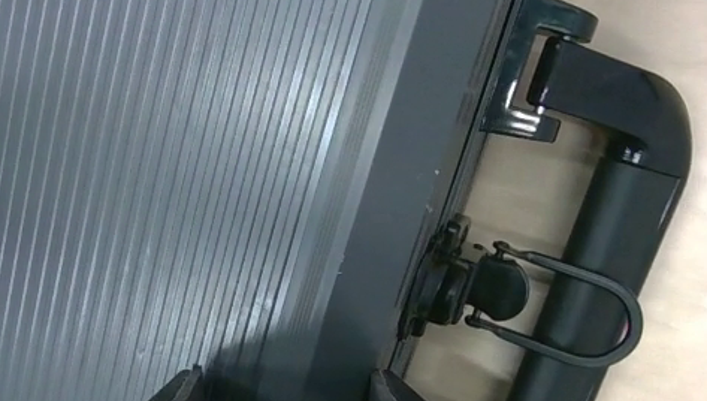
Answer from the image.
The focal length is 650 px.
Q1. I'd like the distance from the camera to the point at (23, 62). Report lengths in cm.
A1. approx. 15 centimeters

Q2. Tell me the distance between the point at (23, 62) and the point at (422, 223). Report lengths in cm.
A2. approx. 11 centimeters

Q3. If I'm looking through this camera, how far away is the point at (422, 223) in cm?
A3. approx. 13 centimeters

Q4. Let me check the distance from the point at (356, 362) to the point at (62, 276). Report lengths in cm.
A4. approx. 8 centimeters

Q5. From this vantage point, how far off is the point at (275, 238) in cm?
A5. approx. 14 centimeters

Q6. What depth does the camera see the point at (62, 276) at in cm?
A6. approx. 16 centimeters

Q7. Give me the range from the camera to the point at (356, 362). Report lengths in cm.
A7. approx. 14 centimeters

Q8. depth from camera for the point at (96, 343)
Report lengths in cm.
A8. approx. 16 centimeters

